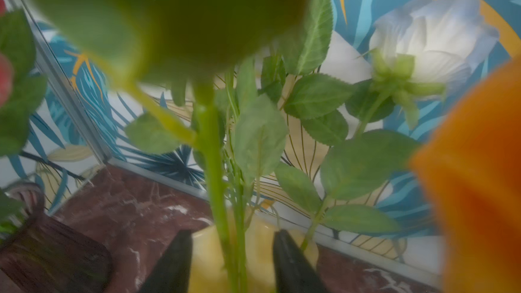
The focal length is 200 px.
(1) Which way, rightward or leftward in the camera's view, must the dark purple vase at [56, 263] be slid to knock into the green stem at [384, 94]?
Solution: rightward
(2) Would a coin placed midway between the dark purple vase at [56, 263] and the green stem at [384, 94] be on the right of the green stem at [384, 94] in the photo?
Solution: no
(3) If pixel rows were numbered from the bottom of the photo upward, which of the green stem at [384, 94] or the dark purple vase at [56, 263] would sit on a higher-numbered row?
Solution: the green stem
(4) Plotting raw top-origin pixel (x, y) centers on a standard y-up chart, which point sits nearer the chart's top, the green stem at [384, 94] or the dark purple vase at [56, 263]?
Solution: the dark purple vase
